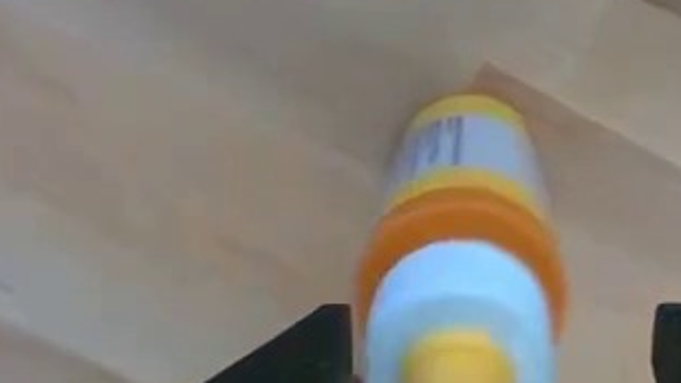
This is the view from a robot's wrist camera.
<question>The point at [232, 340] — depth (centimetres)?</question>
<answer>around 21.7 centimetres</answer>
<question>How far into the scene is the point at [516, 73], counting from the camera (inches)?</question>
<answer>around 6.9 inches</answer>
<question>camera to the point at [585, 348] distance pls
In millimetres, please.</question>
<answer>around 197 millimetres</answer>
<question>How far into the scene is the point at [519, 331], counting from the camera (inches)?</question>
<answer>around 3.8 inches</answer>
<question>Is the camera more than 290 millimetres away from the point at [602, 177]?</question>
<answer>no</answer>
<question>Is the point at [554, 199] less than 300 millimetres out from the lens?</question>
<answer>yes</answer>
